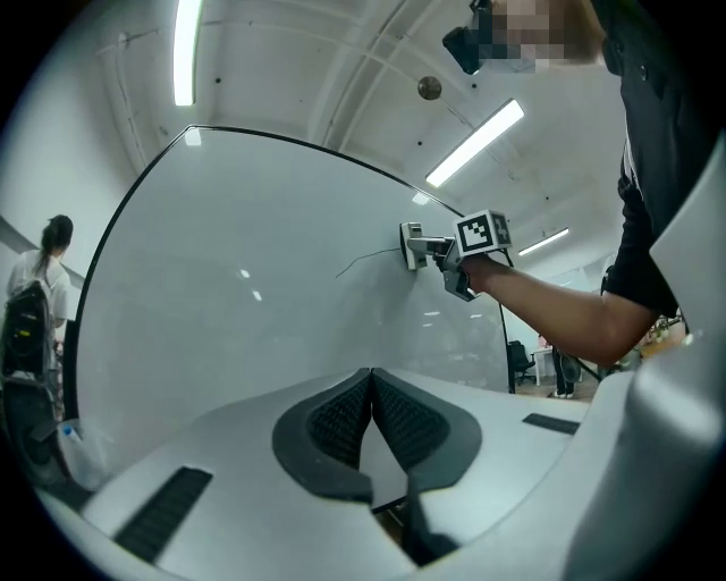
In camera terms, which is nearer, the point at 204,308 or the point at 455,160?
the point at 204,308

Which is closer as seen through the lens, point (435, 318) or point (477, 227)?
point (477, 227)

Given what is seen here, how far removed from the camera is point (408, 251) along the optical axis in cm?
38.3

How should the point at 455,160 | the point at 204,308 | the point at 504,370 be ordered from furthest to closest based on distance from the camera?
the point at 455,160
the point at 504,370
the point at 204,308

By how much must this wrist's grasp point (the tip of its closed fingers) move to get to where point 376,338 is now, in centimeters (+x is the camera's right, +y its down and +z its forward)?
(1.7, 4.6, 22.1)

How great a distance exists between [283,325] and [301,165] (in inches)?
16.81

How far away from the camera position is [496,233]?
8.58 inches

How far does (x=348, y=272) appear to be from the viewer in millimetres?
352

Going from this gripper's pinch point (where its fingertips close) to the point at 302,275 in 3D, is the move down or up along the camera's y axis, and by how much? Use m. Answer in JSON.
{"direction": "up", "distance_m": 0.079}

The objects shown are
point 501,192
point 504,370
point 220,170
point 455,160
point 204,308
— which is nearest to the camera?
point 204,308

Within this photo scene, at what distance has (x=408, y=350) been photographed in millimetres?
356

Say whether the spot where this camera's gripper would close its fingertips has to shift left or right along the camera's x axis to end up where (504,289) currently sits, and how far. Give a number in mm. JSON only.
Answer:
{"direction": "right", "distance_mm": 229}

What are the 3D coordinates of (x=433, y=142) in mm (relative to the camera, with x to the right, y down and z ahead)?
(1051, -2195, 1989)

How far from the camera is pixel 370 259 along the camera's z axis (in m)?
0.39

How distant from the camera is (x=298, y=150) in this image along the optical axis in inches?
16.31

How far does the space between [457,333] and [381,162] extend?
9.481 feet

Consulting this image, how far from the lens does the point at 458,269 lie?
289mm

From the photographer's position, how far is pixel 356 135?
1.94 metres

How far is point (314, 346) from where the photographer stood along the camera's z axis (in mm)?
277

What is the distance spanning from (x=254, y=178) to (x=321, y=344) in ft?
1.32

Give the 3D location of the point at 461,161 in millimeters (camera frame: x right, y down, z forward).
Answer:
(1045, -1366, 1438)

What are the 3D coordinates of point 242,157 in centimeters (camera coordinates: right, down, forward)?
(-31.6, -34.4, 32.4)

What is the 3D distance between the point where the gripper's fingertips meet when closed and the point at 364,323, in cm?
22.1

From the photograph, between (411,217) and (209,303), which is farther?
(411,217)

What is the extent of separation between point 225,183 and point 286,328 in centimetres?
35.8

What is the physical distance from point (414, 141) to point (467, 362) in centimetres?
291.4

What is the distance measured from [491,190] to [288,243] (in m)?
3.94
